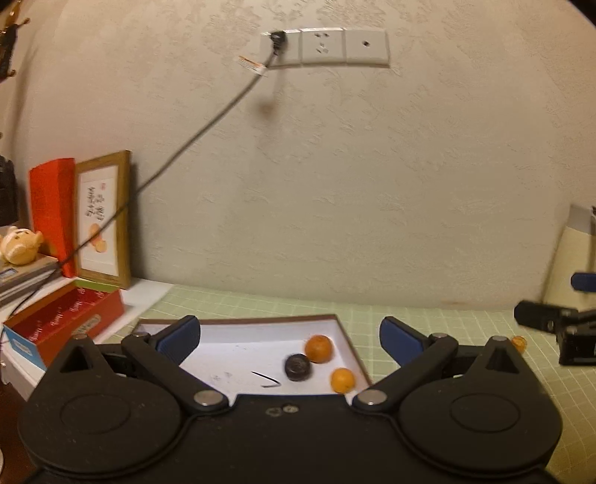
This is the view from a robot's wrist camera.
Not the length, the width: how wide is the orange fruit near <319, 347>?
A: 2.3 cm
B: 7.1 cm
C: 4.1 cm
C
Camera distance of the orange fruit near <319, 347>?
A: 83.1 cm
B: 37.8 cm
B
